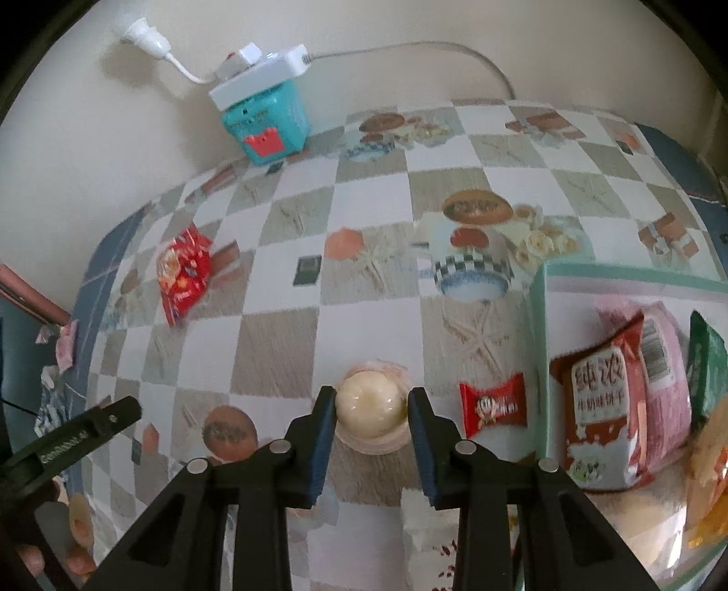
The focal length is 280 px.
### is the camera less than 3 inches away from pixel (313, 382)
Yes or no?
no

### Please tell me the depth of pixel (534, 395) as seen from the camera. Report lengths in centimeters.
13.0 centimeters

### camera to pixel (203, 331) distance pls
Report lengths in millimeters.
205 millimeters

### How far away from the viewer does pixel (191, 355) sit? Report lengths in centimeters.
19.9 centimeters

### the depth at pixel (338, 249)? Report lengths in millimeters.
200 millimeters

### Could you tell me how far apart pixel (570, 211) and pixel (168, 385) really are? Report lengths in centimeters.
36.3 centimeters

